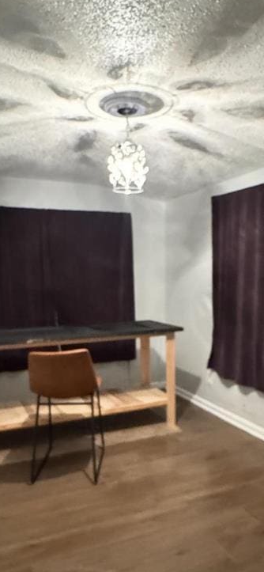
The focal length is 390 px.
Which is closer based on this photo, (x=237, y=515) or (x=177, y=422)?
(x=237, y=515)

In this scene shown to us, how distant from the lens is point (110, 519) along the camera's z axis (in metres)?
1.99

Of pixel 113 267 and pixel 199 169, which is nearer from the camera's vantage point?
pixel 199 169

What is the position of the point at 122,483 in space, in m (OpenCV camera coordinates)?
(-0.05, 1.21, 2.33)

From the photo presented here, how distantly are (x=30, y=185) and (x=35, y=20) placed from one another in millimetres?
2405

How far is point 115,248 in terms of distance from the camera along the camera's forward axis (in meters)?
3.85

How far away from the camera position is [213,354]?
3.40 meters

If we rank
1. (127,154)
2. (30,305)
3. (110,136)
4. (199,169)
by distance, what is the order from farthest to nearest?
(30,305), (199,169), (110,136), (127,154)

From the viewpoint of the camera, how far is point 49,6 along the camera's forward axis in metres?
1.21

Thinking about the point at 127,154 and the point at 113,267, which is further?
the point at 113,267

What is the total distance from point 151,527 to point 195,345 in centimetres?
202

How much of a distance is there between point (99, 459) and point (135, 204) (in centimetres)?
246

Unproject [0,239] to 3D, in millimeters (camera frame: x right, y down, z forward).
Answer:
(-1135, -398, 3480)

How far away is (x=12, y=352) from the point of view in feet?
11.4

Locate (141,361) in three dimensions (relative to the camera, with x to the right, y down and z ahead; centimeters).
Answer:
(10, 74, 371)

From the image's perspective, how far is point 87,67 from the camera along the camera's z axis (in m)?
1.52

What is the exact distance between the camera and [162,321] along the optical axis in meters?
4.19

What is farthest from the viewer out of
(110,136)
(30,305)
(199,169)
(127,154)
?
(30,305)

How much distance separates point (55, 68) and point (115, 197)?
2356mm

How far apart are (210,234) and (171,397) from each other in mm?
1474

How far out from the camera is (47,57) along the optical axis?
146 cm

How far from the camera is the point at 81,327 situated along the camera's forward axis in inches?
128

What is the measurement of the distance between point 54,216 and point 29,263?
1.60ft
